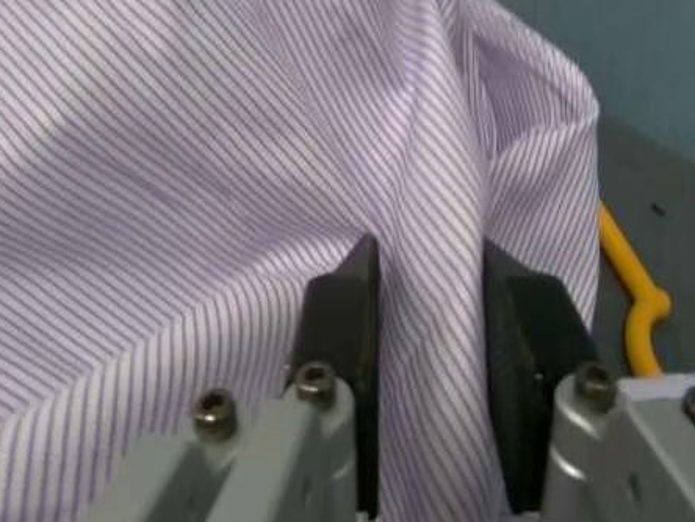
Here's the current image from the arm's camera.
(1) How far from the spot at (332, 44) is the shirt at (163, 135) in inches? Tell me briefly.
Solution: Close to 2.2 in.
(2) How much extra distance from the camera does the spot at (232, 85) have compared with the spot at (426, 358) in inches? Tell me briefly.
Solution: Estimated 1.1 in.
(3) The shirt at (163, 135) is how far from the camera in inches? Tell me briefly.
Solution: About 6.1 in.
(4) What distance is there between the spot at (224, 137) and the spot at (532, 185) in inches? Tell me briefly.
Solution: approx 4.0 in
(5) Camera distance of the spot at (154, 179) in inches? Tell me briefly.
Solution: Around 6.1 in.
